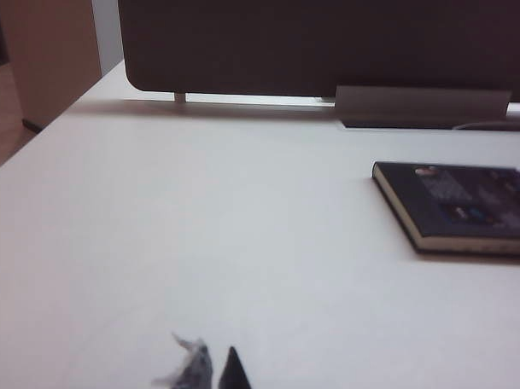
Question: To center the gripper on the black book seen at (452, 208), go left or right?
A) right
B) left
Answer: A

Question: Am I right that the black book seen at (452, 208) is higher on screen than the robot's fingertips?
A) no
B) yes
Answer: B

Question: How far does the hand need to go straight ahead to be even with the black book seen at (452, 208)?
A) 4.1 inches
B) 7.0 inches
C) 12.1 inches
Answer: C

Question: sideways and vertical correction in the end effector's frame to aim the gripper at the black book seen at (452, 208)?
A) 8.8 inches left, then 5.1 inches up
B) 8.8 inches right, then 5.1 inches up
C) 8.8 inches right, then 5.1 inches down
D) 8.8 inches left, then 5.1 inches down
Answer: C

